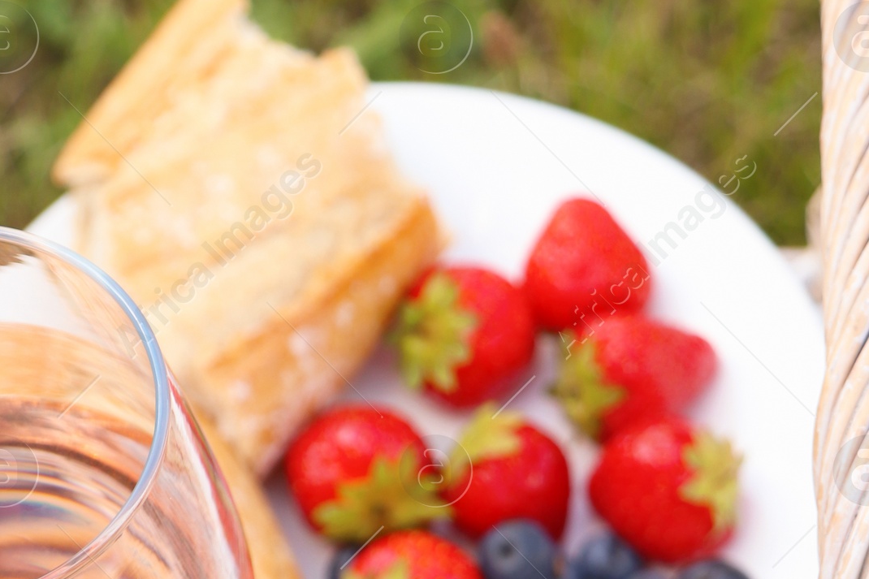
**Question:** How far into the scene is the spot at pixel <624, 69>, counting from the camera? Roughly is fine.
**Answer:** 90 centimeters.

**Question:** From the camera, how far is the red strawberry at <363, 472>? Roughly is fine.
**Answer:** 67 centimeters.

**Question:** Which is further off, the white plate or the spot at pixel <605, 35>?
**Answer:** The spot at pixel <605, 35>.

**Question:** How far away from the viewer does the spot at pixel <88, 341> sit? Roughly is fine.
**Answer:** 52 centimeters.

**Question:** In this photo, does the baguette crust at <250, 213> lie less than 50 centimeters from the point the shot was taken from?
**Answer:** No.

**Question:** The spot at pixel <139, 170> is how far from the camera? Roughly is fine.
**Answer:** 70 centimeters.

